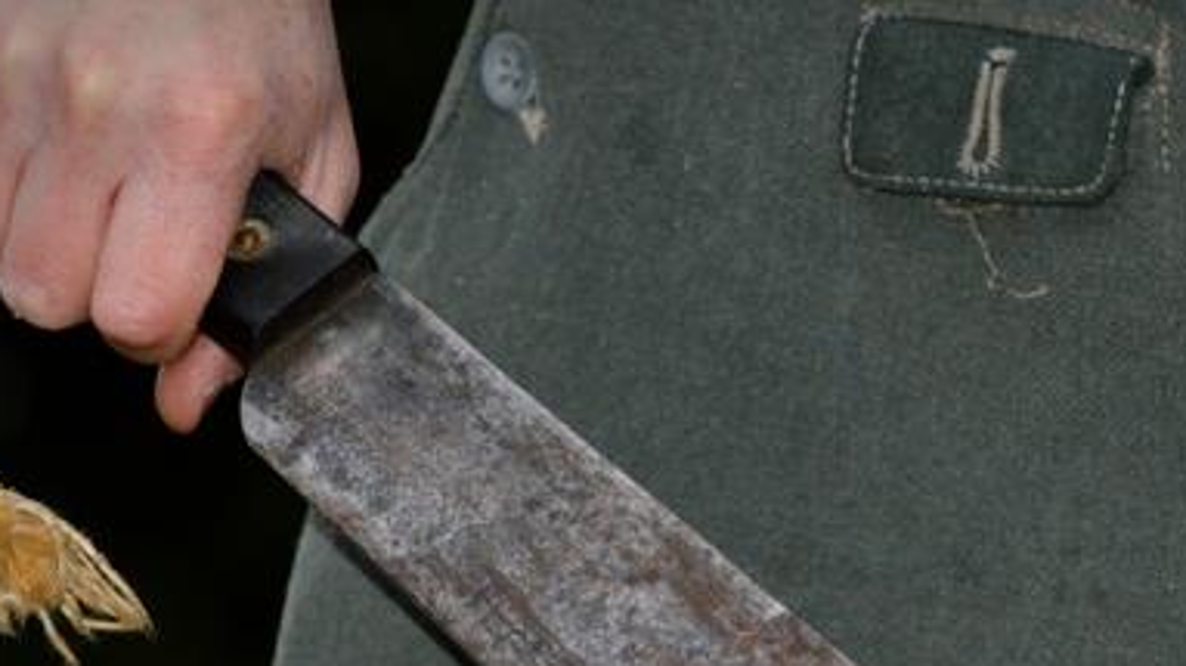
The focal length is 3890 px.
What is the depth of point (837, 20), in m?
0.919
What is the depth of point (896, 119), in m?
0.909
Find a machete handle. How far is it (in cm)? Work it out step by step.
Pixel: (280, 271)
Endpoints: (227, 351), (317, 212)
Apparent size = √((317 - 227)² + (351 - 212)²) = 166 px
Real size ≈ 3.7 cm
Distance = focal length · real size / apparent size = 3890 · 3.7 / 166 = 86.7 cm
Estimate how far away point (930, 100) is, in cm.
90.4
